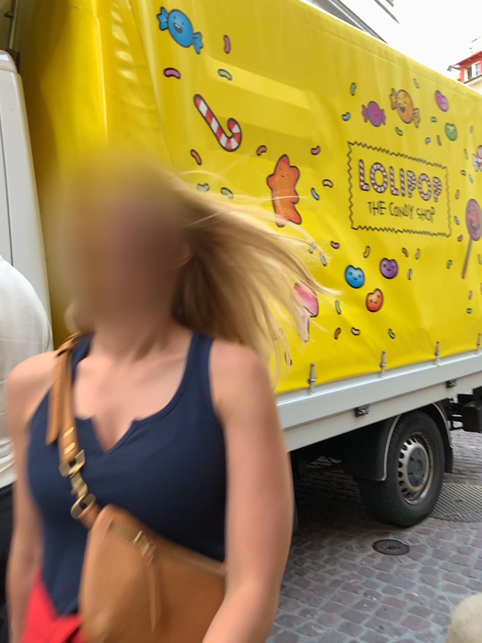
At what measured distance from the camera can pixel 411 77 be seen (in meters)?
3.12

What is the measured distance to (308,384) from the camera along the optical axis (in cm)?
242

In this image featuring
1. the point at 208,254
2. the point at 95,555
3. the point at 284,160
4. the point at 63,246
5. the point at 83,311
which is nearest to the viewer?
the point at 95,555

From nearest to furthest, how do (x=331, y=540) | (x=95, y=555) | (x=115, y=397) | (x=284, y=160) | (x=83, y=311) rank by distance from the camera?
(x=95, y=555)
(x=115, y=397)
(x=83, y=311)
(x=284, y=160)
(x=331, y=540)

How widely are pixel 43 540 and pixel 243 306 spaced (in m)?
0.55

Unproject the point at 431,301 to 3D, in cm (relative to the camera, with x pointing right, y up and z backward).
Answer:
(115, 11, -323)

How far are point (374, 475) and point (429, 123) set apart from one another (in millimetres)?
2128

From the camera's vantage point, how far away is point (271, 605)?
1.99 ft

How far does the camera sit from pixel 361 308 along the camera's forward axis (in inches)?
108

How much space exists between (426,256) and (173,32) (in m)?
1.95

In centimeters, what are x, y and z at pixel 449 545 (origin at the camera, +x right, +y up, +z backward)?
(112, -122, -290)

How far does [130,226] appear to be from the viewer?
74cm

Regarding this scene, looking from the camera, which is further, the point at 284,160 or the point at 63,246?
the point at 284,160

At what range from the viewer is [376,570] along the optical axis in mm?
2631

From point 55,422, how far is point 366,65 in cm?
267

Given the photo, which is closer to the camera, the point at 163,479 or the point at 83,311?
the point at 163,479

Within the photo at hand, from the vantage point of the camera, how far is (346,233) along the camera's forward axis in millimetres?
2674

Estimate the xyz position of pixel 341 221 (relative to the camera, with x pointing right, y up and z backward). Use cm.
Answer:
(49, 49, -265)

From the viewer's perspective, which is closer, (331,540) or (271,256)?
(271,256)

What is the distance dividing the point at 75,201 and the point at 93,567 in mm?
1485

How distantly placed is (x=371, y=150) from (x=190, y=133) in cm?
121

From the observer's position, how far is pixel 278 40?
2.38 metres

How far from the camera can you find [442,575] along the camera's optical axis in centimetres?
258
